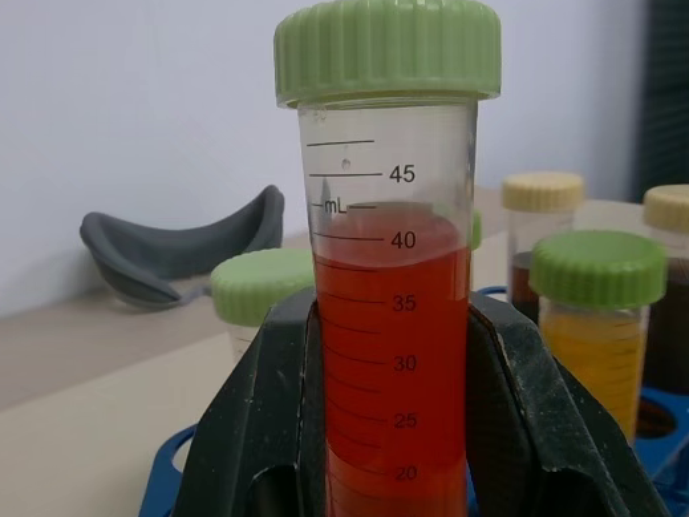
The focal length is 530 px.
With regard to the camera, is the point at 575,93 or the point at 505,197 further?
the point at 575,93

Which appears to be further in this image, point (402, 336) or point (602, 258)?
point (602, 258)

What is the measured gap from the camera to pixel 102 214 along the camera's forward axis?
1.518 ft

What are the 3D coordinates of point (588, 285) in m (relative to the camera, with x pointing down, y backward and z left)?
(0.007, -0.141, -0.065)

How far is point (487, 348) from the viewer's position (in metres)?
0.08

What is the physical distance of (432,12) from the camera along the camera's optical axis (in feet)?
0.22

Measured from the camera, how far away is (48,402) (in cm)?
31.7

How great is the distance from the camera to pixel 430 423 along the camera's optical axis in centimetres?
8.5

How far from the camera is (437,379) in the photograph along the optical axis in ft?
0.27

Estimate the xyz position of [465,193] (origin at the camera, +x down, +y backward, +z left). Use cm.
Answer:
(-1.0, -8.2, -1.9)

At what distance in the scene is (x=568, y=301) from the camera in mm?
145

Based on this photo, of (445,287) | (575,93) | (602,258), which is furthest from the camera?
(575,93)

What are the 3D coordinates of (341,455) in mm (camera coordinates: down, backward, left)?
(34, -92, 0)

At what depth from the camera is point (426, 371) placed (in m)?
0.08

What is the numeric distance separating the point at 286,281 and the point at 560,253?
77 millimetres

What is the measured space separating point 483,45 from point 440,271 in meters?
0.03

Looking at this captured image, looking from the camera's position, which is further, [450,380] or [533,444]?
[450,380]

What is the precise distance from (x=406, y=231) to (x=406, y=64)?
0.077 ft

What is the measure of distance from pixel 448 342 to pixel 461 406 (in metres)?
0.01

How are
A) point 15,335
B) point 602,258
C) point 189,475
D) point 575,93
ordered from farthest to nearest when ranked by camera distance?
point 575,93
point 15,335
point 602,258
point 189,475

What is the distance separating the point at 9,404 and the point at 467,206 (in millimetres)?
340

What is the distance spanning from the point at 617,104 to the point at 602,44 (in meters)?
0.13

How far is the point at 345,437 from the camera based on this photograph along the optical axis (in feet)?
0.29
